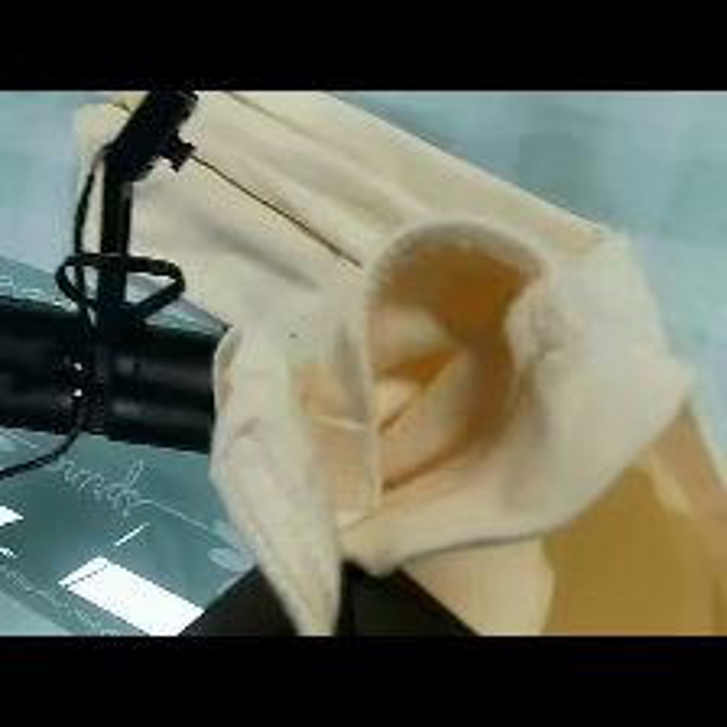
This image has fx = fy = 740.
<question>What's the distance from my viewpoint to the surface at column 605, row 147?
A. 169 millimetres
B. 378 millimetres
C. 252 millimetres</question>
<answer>B</answer>
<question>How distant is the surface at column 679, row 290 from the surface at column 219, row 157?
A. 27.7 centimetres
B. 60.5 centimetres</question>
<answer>A</answer>
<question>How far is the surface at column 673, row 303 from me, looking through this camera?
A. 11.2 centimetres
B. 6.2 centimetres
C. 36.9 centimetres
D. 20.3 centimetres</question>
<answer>C</answer>
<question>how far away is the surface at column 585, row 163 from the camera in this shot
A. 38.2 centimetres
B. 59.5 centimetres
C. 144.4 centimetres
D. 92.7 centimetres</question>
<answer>A</answer>
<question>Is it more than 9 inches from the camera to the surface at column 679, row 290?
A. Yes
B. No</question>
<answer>A</answer>
